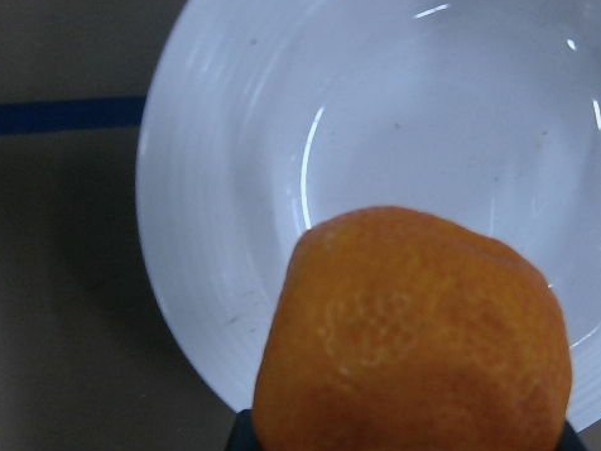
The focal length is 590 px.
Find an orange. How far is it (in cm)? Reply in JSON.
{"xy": [413, 388], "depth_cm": 11.7}
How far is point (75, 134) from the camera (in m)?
0.20
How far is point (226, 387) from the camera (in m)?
0.20
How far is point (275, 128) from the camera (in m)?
0.19
